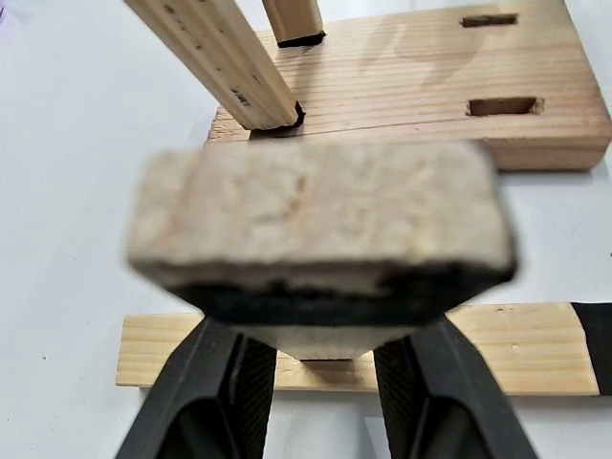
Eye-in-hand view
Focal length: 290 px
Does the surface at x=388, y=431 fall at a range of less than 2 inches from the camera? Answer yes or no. No
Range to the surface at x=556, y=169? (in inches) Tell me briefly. Looking through the camera, the surface at x=556, y=169 is about 6.6 inches away.
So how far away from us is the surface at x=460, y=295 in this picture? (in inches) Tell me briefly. The distance between the lens and the surface at x=460, y=295 is 1.5 inches.
